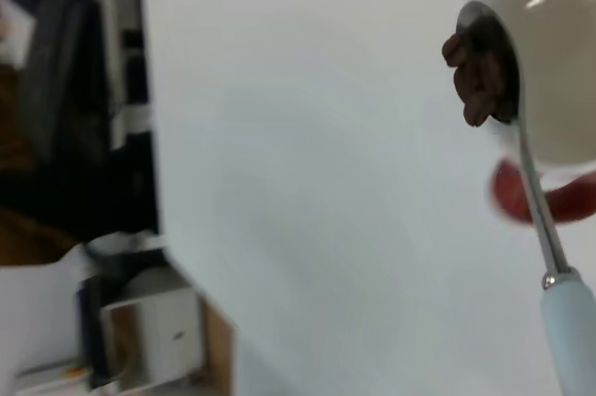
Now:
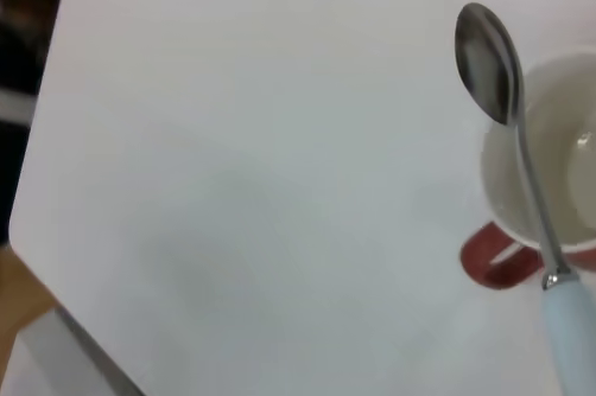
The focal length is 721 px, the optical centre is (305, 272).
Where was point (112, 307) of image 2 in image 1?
[242, 298]
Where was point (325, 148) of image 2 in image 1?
[373, 82]
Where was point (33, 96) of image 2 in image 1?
hidden
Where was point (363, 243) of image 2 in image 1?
[434, 185]
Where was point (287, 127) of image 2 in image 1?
[333, 69]
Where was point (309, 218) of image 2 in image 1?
[376, 169]
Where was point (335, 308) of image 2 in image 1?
[424, 268]
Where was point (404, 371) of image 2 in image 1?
[509, 332]
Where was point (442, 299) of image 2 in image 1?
[530, 237]
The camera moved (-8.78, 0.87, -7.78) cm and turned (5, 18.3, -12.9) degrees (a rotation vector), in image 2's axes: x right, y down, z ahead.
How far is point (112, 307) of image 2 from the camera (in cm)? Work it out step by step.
Same point in image 1: (242, 298)
Lens distortion: small
Without the rotation = (242, 298) rotated by (-5, -18.3, 12.9) degrees = (-17, 323)
Parallax in x = -17 − 112 = -129 px
Pixels from centre = -17 − 305 = -322 px
Depth = (focal length × move right − pixels from centre × move ahead) ÷ parallax = (721 × (-8.78) − (-322) × (-7.78)) ÷ (-129) = (-6330.38 − 2505.16) ÷ (-129) = -8835.54 ÷ (-129) = 68.5 cm
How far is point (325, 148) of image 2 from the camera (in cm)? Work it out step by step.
Same point in image 1: (373, 82)
Lens distortion: small
Without the rotation = (373, 82) rotated by (-5, -18.3, 12.9) degrees = (177, 140)
Parallax in x = 177 − 325 = -148 px
Pixels from centre = 177 − 305 = -128 px
Depth = (focal length × move right − pixels from centre × move ahead) ÷ parallax = (721 × (-8.78) − (-128) × (-7.78)) ÷ (-148) = (-6330.38 − 995.84) ÷ (-148) = -7326.22 ÷ (-148) = 49.5 cm
